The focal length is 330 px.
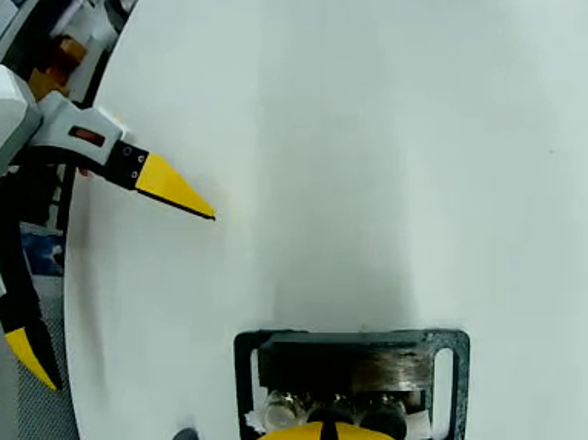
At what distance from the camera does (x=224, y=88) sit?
241 millimetres

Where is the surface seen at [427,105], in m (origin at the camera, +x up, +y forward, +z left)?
(0.081, 0.198, -0.087)

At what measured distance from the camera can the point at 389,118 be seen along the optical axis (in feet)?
0.66

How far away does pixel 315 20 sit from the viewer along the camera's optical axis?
0.784 ft

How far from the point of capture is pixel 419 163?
0.19 meters

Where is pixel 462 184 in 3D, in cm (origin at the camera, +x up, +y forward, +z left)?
(2.5, 18.0, -10.2)

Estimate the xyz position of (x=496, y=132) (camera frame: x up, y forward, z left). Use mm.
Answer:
(64, 182, -132)

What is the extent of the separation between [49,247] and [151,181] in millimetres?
317

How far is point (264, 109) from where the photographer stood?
22.6cm

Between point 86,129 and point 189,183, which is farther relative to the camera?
point 189,183

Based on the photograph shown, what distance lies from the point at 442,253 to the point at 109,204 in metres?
0.26

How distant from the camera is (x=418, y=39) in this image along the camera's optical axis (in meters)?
0.21

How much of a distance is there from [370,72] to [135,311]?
0.24 m

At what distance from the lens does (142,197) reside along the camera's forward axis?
0.24 m

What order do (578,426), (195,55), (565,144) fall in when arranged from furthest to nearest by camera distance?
(195,55) → (565,144) → (578,426)

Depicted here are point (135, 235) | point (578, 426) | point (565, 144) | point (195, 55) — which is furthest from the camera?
point (195, 55)

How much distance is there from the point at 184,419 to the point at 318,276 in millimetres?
140

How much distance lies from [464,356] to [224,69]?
0.27m

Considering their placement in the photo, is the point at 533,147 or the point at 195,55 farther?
the point at 195,55

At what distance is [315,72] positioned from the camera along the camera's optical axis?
0.735ft

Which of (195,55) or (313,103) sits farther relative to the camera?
(195,55)

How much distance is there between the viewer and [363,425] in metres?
0.11

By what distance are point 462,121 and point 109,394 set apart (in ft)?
1.10
